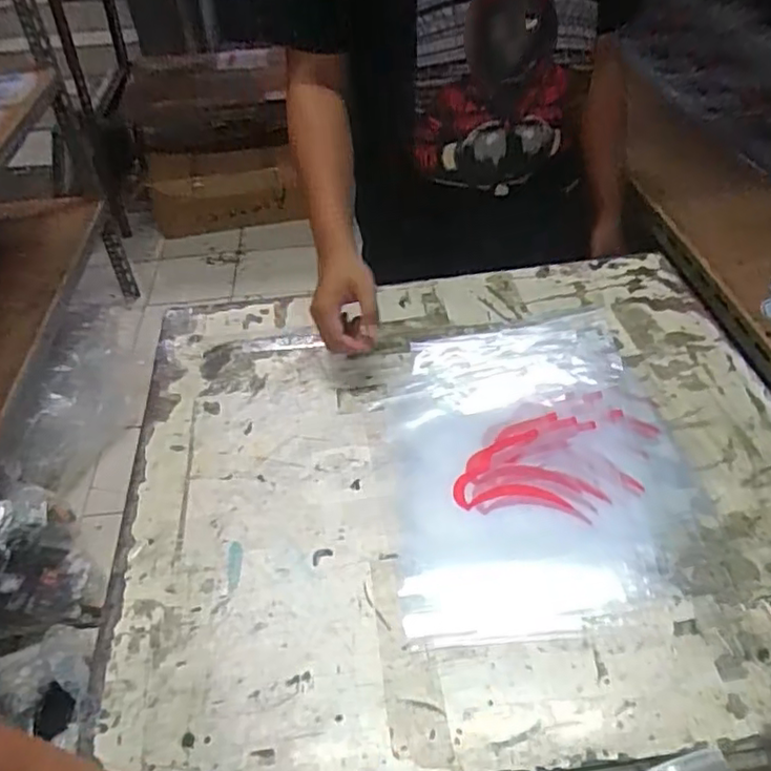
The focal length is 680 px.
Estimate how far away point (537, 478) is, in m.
0.707
